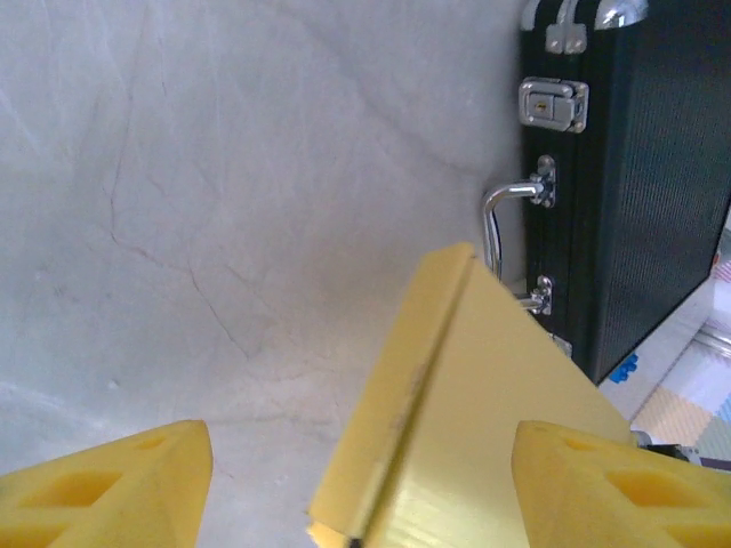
Operator: Could you estimate how far the paper box at (457, 412) is from the camera?
Robot: 17.4 cm.
Operator: Which is farther away in this picture, the spot at pixel (213, 244) or the spot at pixel (644, 485)?
Robot: The spot at pixel (213, 244).
Operator: Which would the camera see as farther away: the spot at pixel (154, 498) or the spot at pixel (149, 125)?
Robot: The spot at pixel (149, 125).
Operator: Tell me the distance from the viewpoint to the spot at pixel (29, 367).
Robot: 17.6 cm.
Operator: For this image, determine the depth of the spot at pixel (695, 340).
Robot: 80.7 cm.
Operator: how far away is the spot at pixel (666, 347) from the camera in this shot
Robot: 68.3 cm.
